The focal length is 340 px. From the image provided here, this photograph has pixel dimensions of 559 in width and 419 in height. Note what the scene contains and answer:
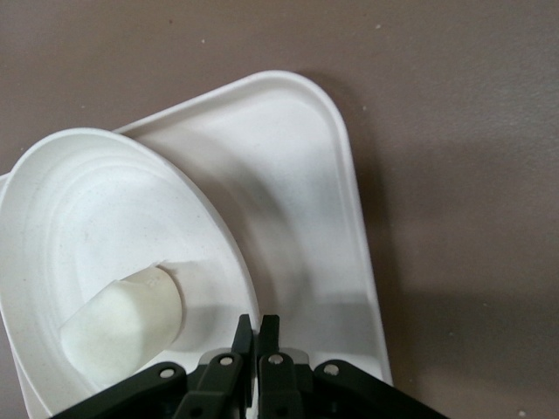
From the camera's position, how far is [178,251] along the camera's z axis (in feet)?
0.59

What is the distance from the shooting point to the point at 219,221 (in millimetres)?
152

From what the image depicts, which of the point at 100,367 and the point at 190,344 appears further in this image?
the point at 190,344

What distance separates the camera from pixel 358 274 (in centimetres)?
14.3

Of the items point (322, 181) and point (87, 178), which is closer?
point (322, 181)

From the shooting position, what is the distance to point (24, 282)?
21.8cm

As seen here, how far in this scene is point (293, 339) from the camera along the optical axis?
16.3 cm

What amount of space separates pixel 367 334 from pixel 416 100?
99 mm

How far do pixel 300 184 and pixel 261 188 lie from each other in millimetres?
20

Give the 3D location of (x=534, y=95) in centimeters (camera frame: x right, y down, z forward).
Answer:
(8.4, -3.8, 11.2)

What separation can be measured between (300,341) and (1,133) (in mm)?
272

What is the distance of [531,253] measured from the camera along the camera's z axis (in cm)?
11.9

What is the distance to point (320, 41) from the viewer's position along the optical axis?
140 mm

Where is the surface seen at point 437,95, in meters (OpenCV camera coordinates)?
(0.058, -0.043, 0.124)

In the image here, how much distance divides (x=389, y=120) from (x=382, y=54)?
26 mm

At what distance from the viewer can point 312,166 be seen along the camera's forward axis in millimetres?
144

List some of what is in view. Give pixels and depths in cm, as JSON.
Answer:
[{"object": "plate", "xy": [97, 219], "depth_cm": 19.8}, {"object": "bun", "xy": [123, 324], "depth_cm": 15.9}, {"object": "tray", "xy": [297, 219], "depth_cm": 15.2}]

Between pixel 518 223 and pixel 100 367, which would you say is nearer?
pixel 518 223
